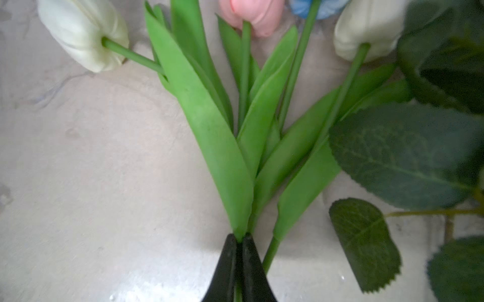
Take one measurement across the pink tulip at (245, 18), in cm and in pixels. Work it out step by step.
Actual span ≈ 3.2 cm
Edge pixels: (223, 18), (280, 18)
Span in the image = 280 - 223 = 57 px
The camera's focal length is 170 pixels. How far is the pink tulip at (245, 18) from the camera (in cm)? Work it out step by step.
Distance = focal length × actual span / span in the image = 170 × 3.2 / 57 = 9.5 cm
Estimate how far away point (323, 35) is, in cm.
10.7
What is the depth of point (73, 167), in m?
0.113
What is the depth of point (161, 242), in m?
0.109
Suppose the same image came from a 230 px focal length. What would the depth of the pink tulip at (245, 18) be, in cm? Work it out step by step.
Distance = focal length × actual span / span in the image = 230 × 3.2 / 57 = 12.9 cm
